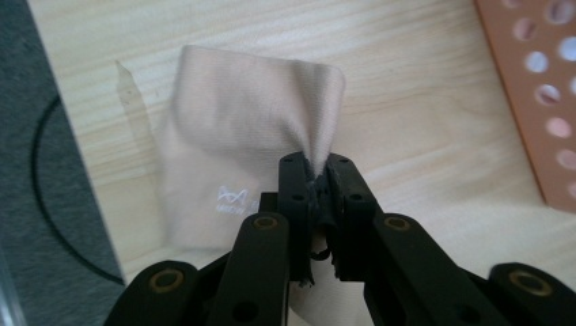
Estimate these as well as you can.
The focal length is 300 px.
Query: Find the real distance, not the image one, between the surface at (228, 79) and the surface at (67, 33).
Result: 8.8 cm.
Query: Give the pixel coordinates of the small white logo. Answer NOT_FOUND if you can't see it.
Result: (231, 197)
